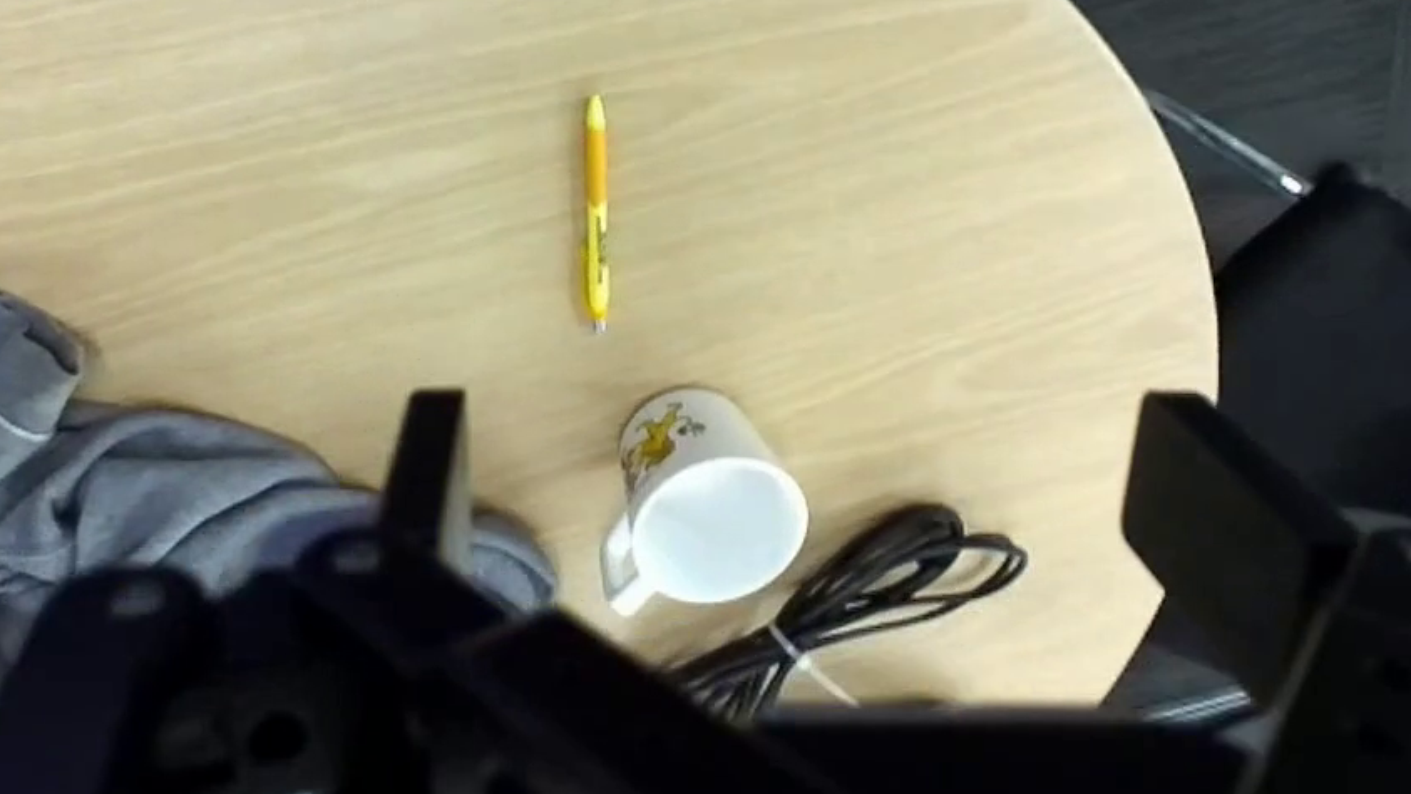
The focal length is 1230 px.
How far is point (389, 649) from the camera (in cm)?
10.1
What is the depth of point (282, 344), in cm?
65.9
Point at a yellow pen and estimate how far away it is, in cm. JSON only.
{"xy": [595, 106], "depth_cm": 61.2}
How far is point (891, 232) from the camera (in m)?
0.687
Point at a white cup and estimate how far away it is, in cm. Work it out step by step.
Location: (707, 538)
Opposite edges: (682, 387), (713, 602)
Apparent span = sqrt((713 - 682)^2 + (602 - 387)^2) = 217 px
True span: about 12.3 cm
Distance from the camera = focal length * true span / apparent span = 1230 * 12.3 / 217 = 69.7 cm
